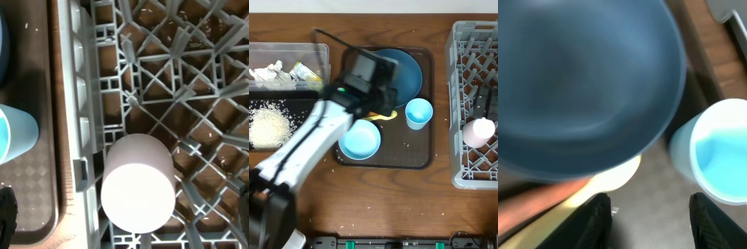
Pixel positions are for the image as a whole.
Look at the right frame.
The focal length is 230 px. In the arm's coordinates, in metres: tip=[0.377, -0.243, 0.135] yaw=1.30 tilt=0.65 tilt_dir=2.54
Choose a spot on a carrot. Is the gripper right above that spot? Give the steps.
Carrot: pixel (508, 211)
Going straight down, the gripper lands at: (616, 178)
Offset right in the image ~ -0.088 m
Offset up in the image ~ -0.026 m
Image right, in the arm's axes = (cos(yaw), sin(yaw)) = (cos(1.30), sin(1.30)) = (0.267, 0.964)
Image up, in the arm's axes = (-sin(yaw), cos(yaw)) = (-0.964, 0.267)
Move = offset right * image right + offset up * image up = -0.088 * (0.267, 0.964) + (-0.026) * (-0.964, 0.267) = (0.002, -0.092) m
Target = tip + move = (0.377, -0.243) + (0.002, -0.092) = (0.379, -0.335) m
Length of the move = sqrt(0.002**2 + (-0.092)**2) = 0.092 m
Lined up (within 0.02 m)? 0.092 >= 0.02, so no
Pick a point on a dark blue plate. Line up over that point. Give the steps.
Dark blue plate: pixel (550, 82)
Going straight down, the gripper lands at: (616, 178)
Offset right in the image ~ -0.067 m
Offset up in the image ~ 0.092 m
Image right, in the arm's axes = (cos(yaw), sin(yaw)) = (cos(1.30), sin(1.30)) = (0.267, 0.964)
Image up, in the arm's axes = (-sin(yaw), cos(yaw)) = (-0.964, 0.267)
Move = offset right * image right + offset up * image up = -0.067 * (0.267, 0.964) + 0.092 * (-0.964, 0.267) = (-0.107, -0.040) m
Target = tip + move = (0.377, -0.243) + (-0.107, -0.040) = (0.270, -0.283) m
Length of the move = sqrt((-0.107)**2 + (-0.040)**2) = 0.114 m
Lined up before moving (within 0.02 m)? 0.114 >= 0.02, so no
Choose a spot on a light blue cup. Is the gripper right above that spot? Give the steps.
Light blue cup: pixel (729, 155)
Going straight down, the gripper lands at: (616, 178)
Offset right in the image ~ 0.097 m
Offset up in the image ~ 0.023 m
Image right, in the arm's axes = (cos(yaw), sin(yaw)) = (cos(1.30), sin(1.30)) = (0.267, 0.964)
Image up, in the arm's axes = (-sin(yaw), cos(yaw)) = (-0.964, 0.267)
Move = offset right * image right + offset up * image up = 0.097 * (0.267, 0.964) + 0.023 * (-0.964, 0.267) = (0.004, 0.100) m
Target = tip + move = (0.377, -0.243) + (0.004, 0.100) = (0.381, -0.143) m
Length of the move = sqrt(0.004**2 + 0.100**2) = 0.100 m
Lined up (within 0.02 m)? 0.100 >= 0.02, so no
